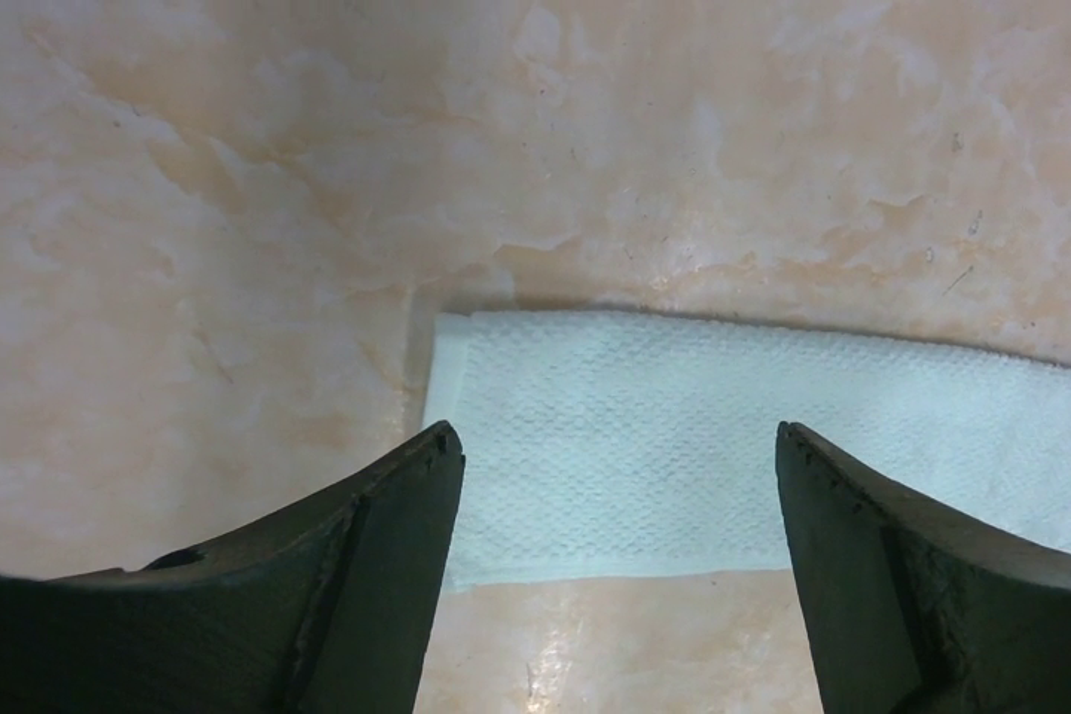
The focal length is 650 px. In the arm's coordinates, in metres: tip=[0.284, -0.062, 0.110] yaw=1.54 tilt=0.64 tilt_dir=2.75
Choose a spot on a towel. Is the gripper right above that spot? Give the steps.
Towel: at (613, 409)
Going straight down, the gripper lands at: (550, 337)
Error right in the image ≈ 0.025 m
Error up in the image ≈ -0.032 m
Image right, in the arm's axes = (cos(yaw), sin(yaw)) = (cos(1.54), sin(1.54)) = (0.031, 1.000)
Image up, in the arm's axes = (-sin(yaw), cos(yaw)) = (-1.000, 0.031)
Move = error right * image right + error up * image up = 0.025 * (0.031, 1.000) + (-0.032) * (-1.000, 0.031) = (0.033, 0.024) m
Goal = tip + move = (0.284, -0.062) + (0.033, 0.024) = (0.317, -0.038) m
Length of the move = sqrt(0.033^2 + 0.024^2) = 0.041 m
Lined up (within 0.02 m)? 0.041 >= 0.02, so no
